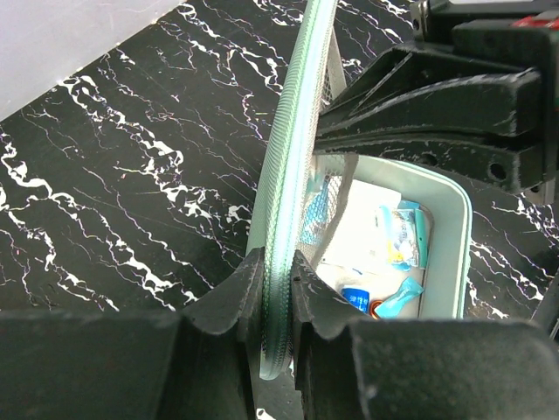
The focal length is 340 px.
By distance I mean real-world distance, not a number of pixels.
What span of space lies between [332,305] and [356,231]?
335 mm

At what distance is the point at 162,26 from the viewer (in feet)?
1.76

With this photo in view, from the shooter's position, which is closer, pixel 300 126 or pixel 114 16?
pixel 300 126

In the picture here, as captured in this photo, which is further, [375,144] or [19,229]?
[19,229]

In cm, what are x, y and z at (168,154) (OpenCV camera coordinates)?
(-15.4, -8.0, 46.6)

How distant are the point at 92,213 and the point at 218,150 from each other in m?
0.18

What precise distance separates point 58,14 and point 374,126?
0.46 metres

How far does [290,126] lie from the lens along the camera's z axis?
0.14 meters

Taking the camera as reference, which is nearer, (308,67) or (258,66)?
(308,67)

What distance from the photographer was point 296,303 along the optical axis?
0.302 feet

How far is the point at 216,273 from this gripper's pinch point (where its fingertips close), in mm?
288

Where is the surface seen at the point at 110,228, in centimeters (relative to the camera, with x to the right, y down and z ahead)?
(-21.3, 2.0, 42.4)

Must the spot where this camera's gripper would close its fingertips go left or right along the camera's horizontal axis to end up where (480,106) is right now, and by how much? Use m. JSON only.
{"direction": "right", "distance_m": 0.079}

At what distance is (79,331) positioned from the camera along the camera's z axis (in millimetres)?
33

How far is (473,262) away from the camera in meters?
0.46

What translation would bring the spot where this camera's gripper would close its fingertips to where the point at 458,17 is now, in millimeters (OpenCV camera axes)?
(86, -112, 11)

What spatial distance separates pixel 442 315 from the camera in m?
0.37

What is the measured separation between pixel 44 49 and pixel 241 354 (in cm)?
53.3

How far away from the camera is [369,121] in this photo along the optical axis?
16.9 centimetres

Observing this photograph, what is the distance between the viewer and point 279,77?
1.737ft

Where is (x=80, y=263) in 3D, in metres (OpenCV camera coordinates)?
(-0.241, 0.061, 0.407)

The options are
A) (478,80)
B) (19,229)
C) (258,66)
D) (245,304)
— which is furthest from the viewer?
(258,66)

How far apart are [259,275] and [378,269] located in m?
0.33

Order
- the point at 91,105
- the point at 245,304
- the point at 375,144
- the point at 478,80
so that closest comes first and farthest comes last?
the point at 245,304
the point at 478,80
the point at 375,144
the point at 91,105

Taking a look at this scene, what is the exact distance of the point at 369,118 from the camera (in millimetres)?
168

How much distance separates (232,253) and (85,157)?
238 millimetres

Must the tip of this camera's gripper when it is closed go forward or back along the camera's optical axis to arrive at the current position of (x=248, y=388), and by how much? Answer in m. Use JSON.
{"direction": "back", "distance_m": 0.071}
